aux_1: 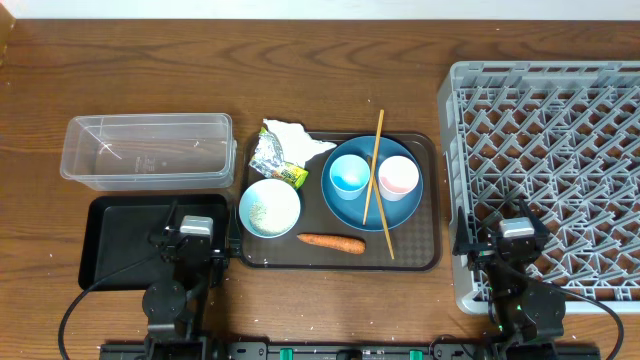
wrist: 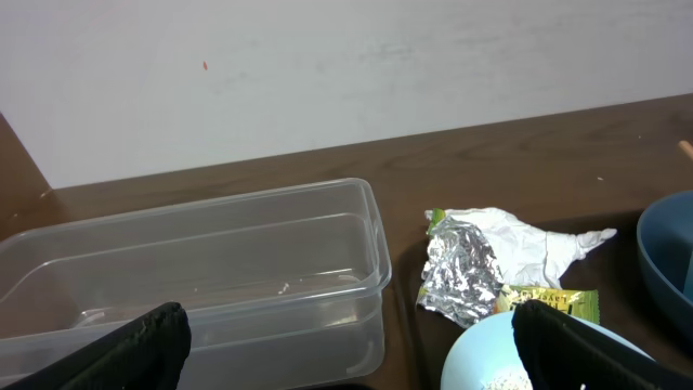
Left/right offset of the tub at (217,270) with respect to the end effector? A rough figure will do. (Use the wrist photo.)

13 centimetres left

